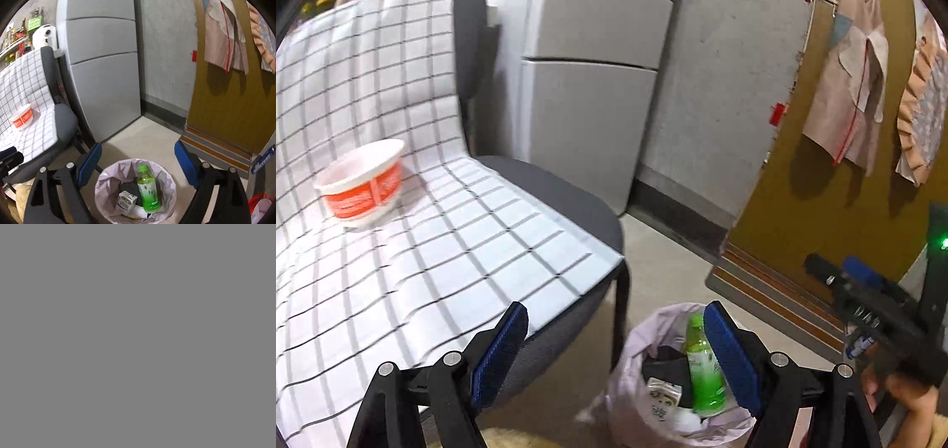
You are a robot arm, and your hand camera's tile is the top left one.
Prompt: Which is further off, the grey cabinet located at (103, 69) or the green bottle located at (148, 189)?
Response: grey cabinet

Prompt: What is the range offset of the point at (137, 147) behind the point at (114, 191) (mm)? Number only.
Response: 402

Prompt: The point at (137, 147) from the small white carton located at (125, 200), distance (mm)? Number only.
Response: 440

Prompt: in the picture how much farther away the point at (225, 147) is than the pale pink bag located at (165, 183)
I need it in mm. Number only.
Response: 277

